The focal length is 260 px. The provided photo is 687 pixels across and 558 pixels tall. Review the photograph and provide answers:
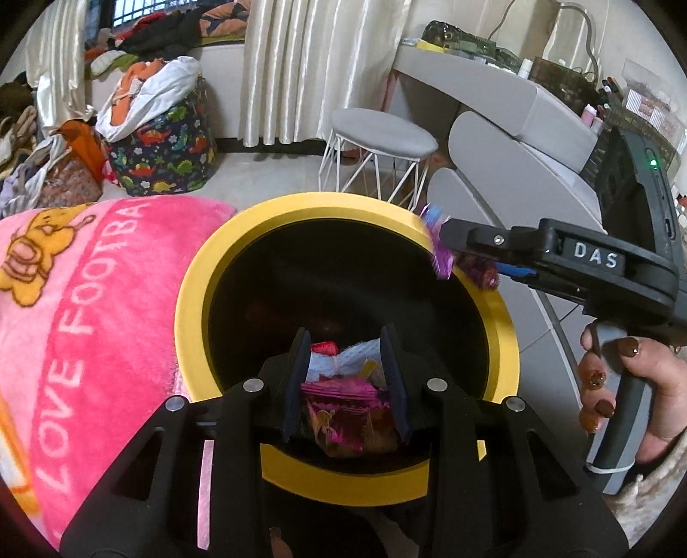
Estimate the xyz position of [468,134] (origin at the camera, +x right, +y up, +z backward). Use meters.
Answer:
(0.336, 0.372, -0.583)

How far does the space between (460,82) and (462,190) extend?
13.38 inches

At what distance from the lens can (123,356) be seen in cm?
14.6

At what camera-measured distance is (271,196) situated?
44.04 inches

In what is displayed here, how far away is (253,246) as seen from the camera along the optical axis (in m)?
0.225

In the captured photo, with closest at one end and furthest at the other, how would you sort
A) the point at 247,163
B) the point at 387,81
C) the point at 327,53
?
1. the point at 327,53
2. the point at 387,81
3. the point at 247,163

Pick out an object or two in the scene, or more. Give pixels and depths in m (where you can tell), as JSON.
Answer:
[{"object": "grey stool", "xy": [381, 133], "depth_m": 0.699}, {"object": "yellow-rimmed bin", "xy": [193, 300], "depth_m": 0.154}, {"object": "pink blanket", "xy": [86, 300]}]

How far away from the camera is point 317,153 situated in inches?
55.00

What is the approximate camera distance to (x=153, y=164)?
82.0 centimetres

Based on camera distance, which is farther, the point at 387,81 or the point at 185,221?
the point at 387,81

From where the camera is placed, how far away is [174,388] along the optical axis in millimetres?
153

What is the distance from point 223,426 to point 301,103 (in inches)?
52.14

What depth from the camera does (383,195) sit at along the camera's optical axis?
3.805 feet

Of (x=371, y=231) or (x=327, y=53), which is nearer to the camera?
(x=371, y=231)

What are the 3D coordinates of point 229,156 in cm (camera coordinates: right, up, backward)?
(-62.8, 64.7, -126.8)

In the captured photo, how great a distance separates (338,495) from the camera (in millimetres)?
98

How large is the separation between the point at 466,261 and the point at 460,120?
66.1 cm

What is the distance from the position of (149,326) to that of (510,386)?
29.2 centimetres
